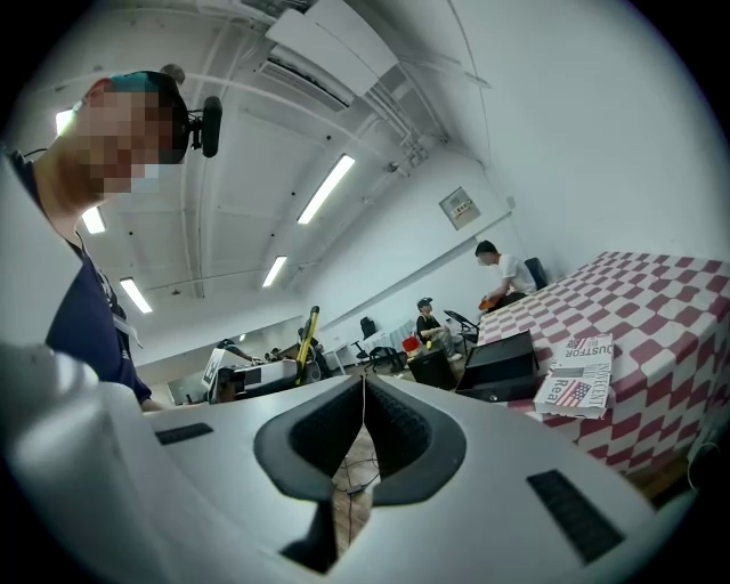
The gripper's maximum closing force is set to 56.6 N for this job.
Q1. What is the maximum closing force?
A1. The maximum closing force is 56.6 N.

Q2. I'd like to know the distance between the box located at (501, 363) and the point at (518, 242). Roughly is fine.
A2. The distance is about 251 cm.

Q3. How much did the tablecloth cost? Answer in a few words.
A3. Can't tell from the photo.

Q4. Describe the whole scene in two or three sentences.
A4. A fisheye view shows a gripper with dark jaws in a white room with long ceiling lights. A person wearing headgear stands at the left, and two people sit in the background. On the right is a table with a checkered cloth, with printed book-like items and a black open container near its edge.

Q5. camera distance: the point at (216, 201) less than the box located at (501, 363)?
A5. no

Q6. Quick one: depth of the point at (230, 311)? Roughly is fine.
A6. Looks like 391 cm.

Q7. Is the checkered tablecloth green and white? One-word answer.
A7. Red-and-white

